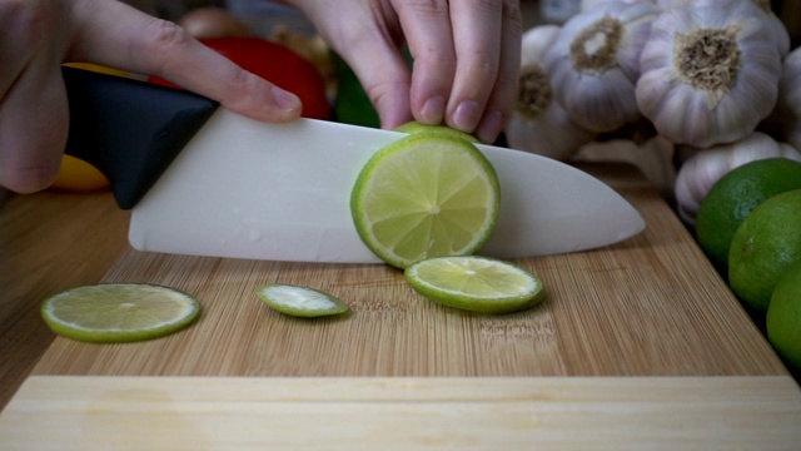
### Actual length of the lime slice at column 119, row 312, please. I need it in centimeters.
4.9 centimeters

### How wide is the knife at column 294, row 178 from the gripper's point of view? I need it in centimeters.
4.6 centimeters

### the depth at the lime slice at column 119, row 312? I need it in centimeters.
40.3 centimeters

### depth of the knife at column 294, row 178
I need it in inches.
17.2 inches

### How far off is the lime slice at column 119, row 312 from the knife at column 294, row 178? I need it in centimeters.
7.4 centimeters

